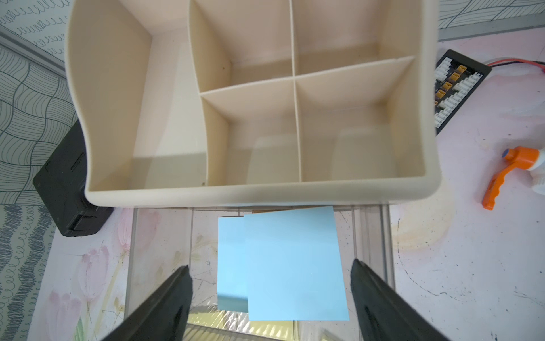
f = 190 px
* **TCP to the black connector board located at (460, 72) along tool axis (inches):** 11
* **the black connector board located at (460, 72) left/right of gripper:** right
